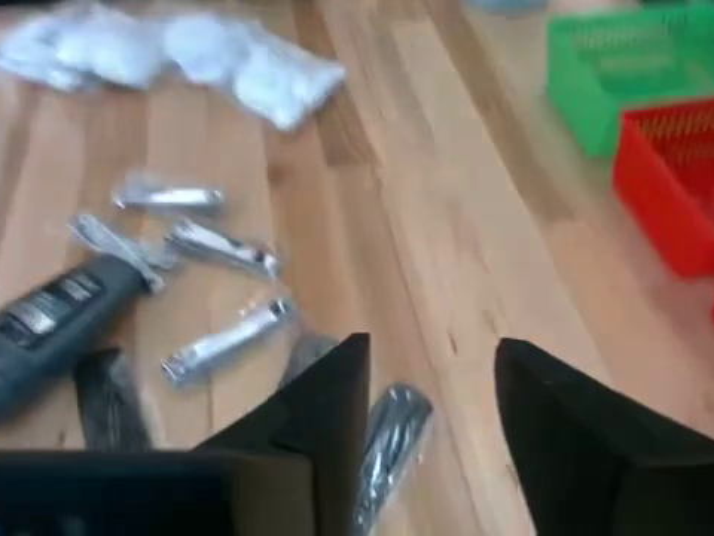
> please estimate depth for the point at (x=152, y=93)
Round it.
Somewhere near 42 cm.
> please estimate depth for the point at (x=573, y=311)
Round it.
Somewhere near 29 cm.
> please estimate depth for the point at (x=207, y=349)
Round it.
Somewhere near 28 cm.
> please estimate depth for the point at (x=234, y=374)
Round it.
Somewhere near 27 cm.
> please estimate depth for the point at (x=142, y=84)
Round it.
Somewhere near 41 cm.
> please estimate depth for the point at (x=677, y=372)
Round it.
Somewhere near 26 cm.
